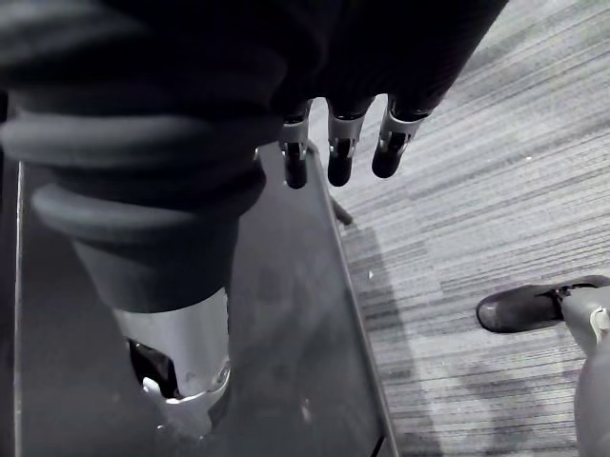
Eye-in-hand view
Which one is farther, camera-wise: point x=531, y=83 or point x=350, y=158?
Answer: Point x=531, y=83
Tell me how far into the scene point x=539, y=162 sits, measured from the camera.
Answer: Roughly 51cm
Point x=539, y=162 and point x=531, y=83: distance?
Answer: Roughly 16cm
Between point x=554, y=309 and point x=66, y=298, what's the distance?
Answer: Roughly 59cm
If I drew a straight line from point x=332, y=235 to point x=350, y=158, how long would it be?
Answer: Roughly 24cm
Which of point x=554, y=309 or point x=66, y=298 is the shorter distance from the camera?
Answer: Point x=66, y=298
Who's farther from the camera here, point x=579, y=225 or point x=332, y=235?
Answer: Point x=579, y=225
